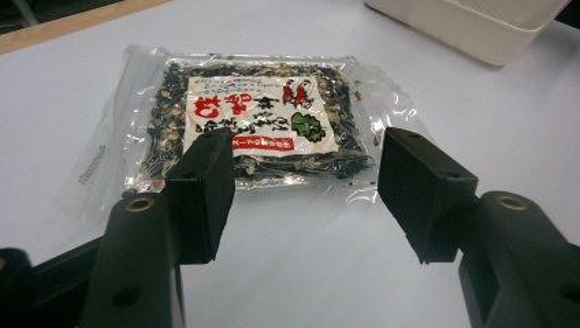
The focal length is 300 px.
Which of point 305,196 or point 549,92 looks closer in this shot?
point 305,196

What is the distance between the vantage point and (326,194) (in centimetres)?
22.9

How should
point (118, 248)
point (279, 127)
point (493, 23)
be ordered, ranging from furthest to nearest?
point (493, 23) → point (279, 127) → point (118, 248)

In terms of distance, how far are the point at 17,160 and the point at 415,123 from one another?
32.0 cm

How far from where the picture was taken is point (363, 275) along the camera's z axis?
0.639 ft

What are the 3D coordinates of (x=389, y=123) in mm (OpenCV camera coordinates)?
(88, -36, 263)

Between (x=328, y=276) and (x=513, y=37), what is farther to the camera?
(x=513, y=37)

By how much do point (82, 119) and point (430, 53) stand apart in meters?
0.383

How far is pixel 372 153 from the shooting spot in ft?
0.805

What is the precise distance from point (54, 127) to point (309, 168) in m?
0.212

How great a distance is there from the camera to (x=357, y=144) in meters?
0.246

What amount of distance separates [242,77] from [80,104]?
0.477 feet

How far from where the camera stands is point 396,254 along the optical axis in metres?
0.206

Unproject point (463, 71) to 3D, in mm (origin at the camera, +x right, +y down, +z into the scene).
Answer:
(206, -111, 352)

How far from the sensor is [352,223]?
0.713 ft

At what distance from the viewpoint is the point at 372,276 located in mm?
195

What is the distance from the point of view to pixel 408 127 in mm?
265
